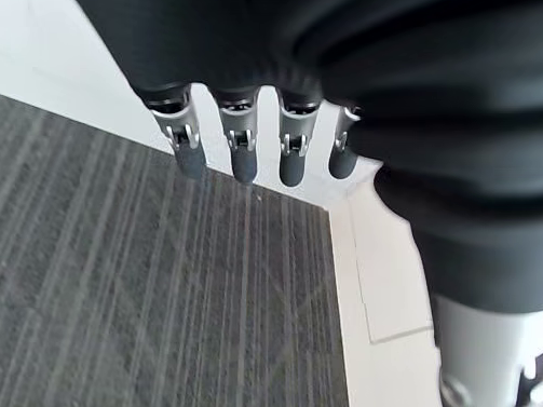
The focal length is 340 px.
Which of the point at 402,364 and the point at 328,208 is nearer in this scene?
the point at 402,364

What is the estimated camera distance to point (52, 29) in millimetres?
620

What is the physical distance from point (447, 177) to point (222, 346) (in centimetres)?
63.5

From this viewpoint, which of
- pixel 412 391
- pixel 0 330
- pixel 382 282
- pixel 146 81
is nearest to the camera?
pixel 146 81

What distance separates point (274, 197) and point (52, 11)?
1.747 feet

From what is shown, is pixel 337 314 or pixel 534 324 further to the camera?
pixel 337 314

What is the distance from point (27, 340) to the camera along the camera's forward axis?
49.3 cm

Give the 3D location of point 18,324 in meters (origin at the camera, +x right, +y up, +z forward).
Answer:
(-0.365, -0.177, 0.499)

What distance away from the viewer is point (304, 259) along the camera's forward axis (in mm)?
810

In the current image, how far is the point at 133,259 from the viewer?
623 mm

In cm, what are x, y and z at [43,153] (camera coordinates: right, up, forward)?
(-40.9, 8.6, 65.1)

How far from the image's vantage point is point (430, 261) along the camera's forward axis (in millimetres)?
60

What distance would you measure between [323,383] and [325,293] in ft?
0.663

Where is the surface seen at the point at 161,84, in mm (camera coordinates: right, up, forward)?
(-29, 31, 94)

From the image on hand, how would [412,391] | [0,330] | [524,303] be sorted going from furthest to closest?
[412,391] > [0,330] > [524,303]

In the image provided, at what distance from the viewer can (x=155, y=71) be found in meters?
0.089

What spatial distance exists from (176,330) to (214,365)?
0.092 meters

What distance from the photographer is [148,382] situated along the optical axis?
530 millimetres

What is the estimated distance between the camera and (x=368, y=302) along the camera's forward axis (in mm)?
744

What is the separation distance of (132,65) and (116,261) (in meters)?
0.588

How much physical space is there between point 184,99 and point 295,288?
0.672 m

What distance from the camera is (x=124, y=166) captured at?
71.5cm

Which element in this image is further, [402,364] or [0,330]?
[402,364]
